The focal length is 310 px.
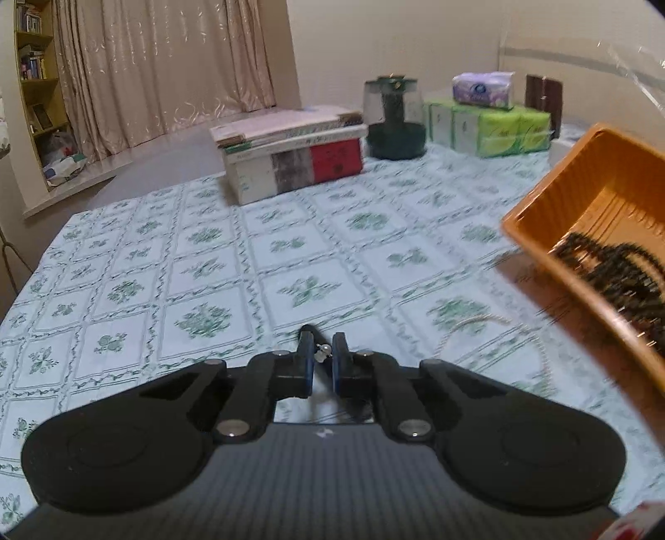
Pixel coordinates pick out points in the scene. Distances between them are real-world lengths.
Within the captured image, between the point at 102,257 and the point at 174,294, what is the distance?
0.639ft

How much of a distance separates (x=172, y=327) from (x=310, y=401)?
0.143 meters

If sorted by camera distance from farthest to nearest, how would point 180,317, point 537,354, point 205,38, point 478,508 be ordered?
point 205,38
point 180,317
point 537,354
point 478,508

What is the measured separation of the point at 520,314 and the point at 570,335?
0.158ft

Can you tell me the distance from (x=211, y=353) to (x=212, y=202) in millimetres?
322

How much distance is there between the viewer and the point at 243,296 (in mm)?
269

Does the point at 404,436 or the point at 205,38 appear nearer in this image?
the point at 404,436

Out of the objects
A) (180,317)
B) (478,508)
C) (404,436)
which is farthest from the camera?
(180,317)

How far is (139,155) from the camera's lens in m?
1.219

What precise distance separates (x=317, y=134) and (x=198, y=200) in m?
0.228

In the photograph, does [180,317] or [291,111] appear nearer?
[180,317]

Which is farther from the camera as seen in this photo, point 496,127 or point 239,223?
point 496,127

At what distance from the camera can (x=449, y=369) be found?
0.085m

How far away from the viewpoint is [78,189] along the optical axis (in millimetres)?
1030

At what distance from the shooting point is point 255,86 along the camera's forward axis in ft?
5.405

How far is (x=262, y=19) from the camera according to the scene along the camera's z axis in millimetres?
1338

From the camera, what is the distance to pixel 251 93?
5.464ft

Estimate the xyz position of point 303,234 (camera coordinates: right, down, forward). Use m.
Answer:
(-0.024, -0.033, 0.349)

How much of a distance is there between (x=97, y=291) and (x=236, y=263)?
183mm

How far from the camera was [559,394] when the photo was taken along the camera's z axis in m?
0.146

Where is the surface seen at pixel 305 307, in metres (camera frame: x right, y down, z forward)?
(-0.015, 0.035, 0.250)

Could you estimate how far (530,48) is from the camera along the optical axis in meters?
1.073

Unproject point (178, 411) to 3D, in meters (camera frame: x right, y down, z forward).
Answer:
(-0.035, 0.035, 0.062)
